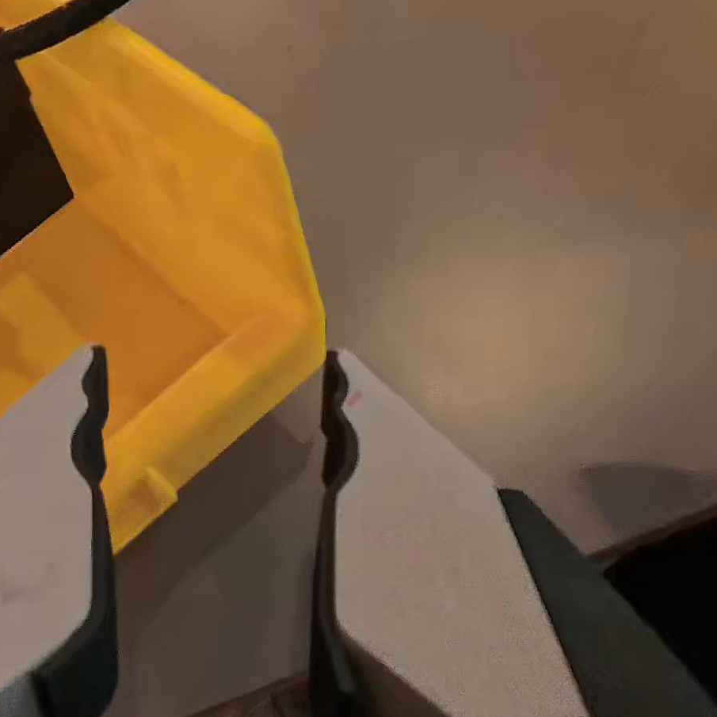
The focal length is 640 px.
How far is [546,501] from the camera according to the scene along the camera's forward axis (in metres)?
0.203

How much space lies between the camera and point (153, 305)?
23.8 centimetres

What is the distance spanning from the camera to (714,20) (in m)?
0.296

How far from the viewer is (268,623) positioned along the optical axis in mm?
184

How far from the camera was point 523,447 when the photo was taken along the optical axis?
211 millimetres
